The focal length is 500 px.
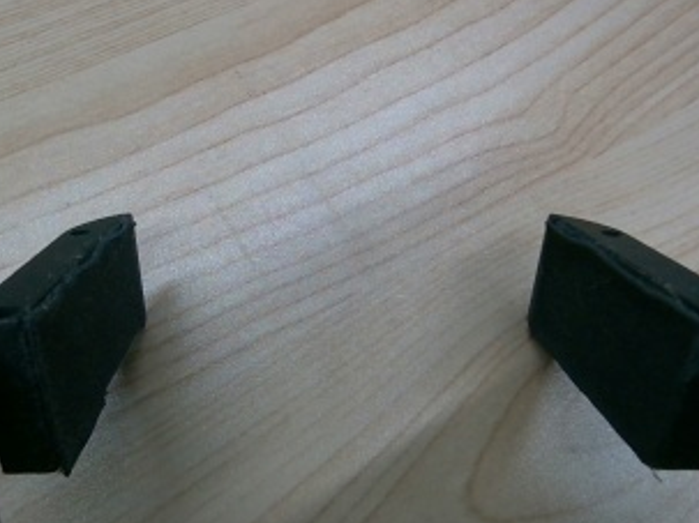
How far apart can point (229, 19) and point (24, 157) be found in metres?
0.068

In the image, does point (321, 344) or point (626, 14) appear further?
point (626, 14)

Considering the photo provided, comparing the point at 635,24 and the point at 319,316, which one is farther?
the point at 635,24

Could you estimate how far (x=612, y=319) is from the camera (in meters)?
0.083

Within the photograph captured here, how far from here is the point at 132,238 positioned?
0.089 meters

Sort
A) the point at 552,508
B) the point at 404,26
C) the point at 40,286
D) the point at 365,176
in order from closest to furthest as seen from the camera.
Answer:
the point at 40,286, the point at 552,508, the point at 365,176, the point at 404,26

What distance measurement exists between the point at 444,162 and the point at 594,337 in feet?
0.192

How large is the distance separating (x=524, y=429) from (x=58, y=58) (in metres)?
0.148

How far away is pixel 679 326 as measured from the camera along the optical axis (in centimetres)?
7.1

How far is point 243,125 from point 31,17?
0.236 ft

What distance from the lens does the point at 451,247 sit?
0.395ft

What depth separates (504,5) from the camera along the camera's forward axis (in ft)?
0.494

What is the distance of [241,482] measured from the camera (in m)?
0.096

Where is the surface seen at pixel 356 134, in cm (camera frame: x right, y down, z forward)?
(0.1, -3.3, 12.9)

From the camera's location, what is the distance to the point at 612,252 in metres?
0.084

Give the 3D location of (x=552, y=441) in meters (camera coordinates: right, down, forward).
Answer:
(0.041, 0.037, 0.107)

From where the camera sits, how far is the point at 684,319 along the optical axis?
7.1 cm

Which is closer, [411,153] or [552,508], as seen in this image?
[552,508]

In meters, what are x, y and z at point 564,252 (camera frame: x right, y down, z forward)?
(0.038, -0.002, 0.092)

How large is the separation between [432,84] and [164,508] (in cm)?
12.0

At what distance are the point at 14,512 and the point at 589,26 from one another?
186 millimetres

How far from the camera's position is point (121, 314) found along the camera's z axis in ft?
0.277

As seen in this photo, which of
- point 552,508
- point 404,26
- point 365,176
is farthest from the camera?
point 404,26
